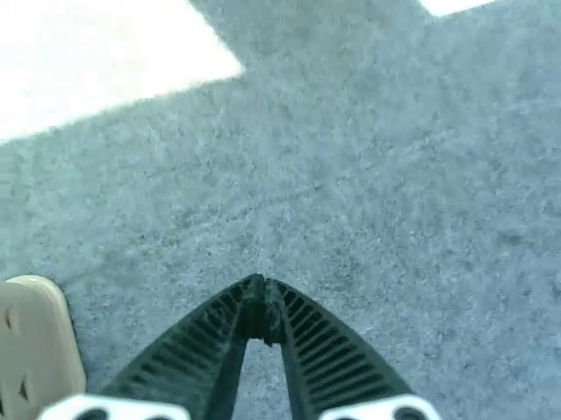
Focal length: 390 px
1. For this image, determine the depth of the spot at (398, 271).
0.221 metres.
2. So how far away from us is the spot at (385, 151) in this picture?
0.237 metres.
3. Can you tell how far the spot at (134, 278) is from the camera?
0.202 metres.
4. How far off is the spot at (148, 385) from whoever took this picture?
0.082 metres.
